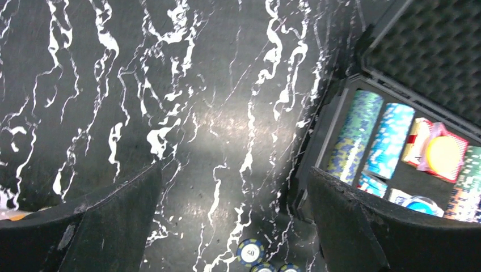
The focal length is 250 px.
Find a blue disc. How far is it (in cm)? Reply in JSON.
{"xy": [251, 251], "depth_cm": 35.0}
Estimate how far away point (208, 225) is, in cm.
34.0
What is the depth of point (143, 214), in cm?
12.1
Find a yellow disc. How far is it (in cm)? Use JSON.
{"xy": [443, 154], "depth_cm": 32.3}
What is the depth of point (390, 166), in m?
0.316
